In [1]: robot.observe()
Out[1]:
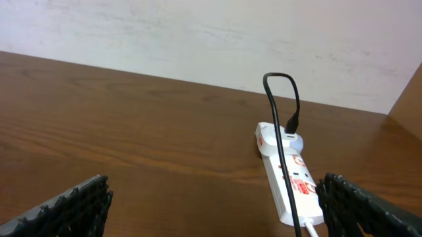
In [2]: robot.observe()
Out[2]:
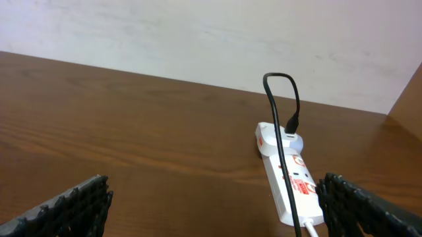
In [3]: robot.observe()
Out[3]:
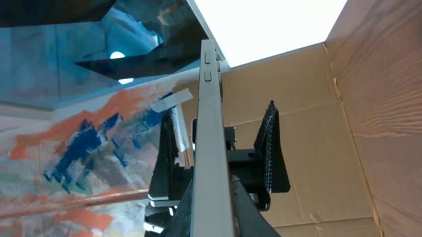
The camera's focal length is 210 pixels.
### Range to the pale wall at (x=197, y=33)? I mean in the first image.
55 centimetres

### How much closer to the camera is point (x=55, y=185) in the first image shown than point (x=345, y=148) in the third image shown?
43 centimetres

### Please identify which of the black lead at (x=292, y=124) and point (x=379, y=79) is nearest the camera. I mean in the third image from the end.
the black lead at (x=292, y=124)

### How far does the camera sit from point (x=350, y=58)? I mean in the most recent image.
59 centimetres

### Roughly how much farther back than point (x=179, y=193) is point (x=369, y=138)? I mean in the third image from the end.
22 centimetres

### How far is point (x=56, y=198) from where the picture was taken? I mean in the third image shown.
96 centimetres

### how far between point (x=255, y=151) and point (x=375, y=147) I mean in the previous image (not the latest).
30 centimetres

